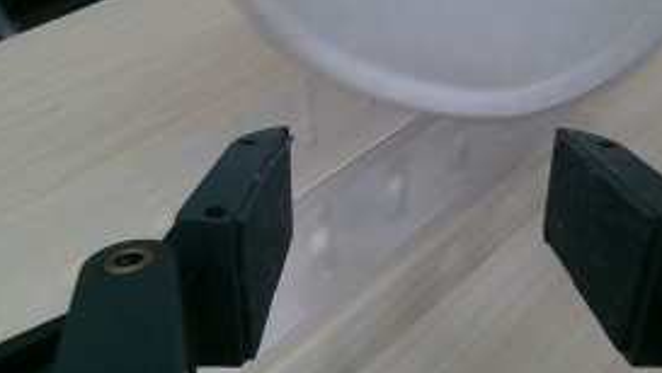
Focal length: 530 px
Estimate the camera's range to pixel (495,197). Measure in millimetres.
268 millimetres
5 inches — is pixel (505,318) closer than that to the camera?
nope
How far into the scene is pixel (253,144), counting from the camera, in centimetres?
10.6 centimetres
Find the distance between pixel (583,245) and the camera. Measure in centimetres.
9.3 centimetres
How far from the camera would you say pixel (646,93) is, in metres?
0.304 metres
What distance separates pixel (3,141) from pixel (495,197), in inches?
11.7 inches
